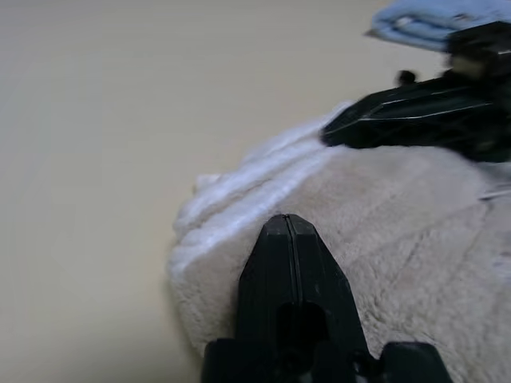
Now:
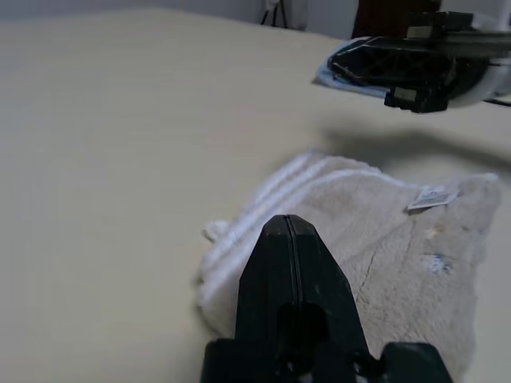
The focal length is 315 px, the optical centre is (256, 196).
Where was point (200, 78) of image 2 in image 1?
[235, 22]
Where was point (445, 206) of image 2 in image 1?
out of view
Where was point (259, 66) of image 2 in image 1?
[306, 14]
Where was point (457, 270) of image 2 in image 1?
out of view
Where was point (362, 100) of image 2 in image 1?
[423, 56]
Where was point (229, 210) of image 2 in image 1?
[226, 162]
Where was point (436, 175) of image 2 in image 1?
out of view
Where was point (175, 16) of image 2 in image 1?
out of view
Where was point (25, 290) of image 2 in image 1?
out of view
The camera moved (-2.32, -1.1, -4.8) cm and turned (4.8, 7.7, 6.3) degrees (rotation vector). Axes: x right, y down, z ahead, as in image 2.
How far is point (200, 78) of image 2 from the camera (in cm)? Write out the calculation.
Match in image 1: (235, 22)
Lens distortion: small
Corrected for the turn = (235, 22) rotated by (-4.8, -7.7, -6.3) degrees = (176, 57)
Parallax in x = 176 − 200 = -24 px
Pixels from centre = 176 − 256 = -80 px
Depth = (focal length × move right − pixels from centre × move ahead) ÷ parallax = (315 × (-2.32) − (-80) × (-4.8)) ÷ (-24) = (-730.8 − 384) ÷ (-24) = -1114.8 ÷ (-24) = 46.4 cm
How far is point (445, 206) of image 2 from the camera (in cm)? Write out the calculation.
Match in image 1: out of view, so can't triangulate
Depth ≈ 17.0 cm
